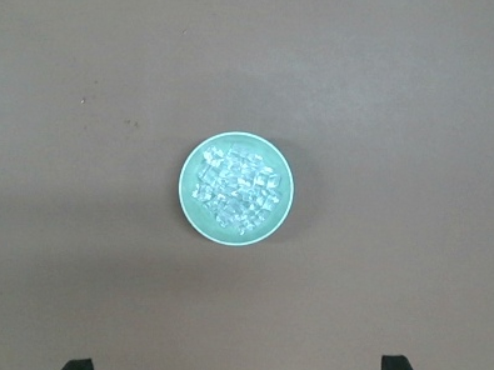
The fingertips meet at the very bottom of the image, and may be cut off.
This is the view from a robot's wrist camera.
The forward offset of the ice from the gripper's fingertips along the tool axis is 44 cm.
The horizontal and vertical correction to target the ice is 3 cm left and 1 cm up.
